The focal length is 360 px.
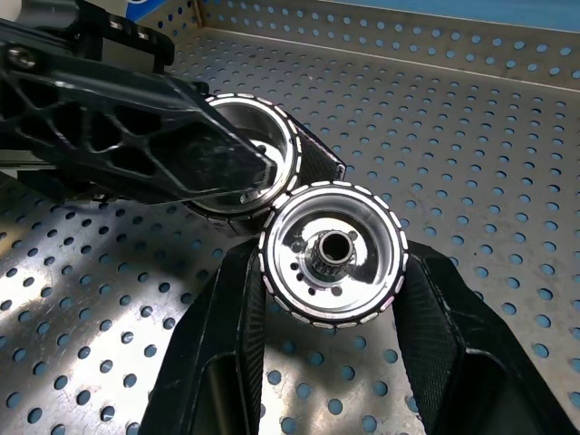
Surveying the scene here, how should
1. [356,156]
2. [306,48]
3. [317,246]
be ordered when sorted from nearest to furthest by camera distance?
1. [317,246]
2. [356,156]
3. [306,48]

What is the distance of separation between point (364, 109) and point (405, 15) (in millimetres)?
86

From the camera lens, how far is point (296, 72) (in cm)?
30.4

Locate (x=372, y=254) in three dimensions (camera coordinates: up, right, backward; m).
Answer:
(-0.009, 0.022, -0.091)

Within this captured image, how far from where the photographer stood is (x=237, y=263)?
8.1cm

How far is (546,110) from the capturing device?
0.255 m

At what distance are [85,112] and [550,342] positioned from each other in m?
0.202

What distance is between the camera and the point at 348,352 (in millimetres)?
167

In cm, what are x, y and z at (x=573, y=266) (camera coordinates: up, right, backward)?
(-2.5, 15.0, -18.3)

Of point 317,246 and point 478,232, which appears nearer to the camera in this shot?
point 317,246

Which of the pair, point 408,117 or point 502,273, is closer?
point 502,273

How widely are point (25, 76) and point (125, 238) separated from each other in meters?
0.153

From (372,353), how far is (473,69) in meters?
0.246

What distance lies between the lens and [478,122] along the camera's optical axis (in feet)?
0.827

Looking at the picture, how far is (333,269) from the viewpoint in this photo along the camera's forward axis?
0.276 feet

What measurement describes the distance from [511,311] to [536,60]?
0.669 feet

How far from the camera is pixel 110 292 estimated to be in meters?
0.193

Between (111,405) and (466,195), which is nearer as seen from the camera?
(111,405)

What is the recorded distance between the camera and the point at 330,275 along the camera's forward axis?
8.6 cm

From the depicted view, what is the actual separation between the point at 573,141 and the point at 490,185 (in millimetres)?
75

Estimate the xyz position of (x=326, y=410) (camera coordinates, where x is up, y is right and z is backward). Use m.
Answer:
(-0.083, 0.018, -0.153)

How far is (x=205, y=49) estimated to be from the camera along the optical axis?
339 mm

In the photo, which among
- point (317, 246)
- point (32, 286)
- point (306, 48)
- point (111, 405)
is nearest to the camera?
point (317, 246)
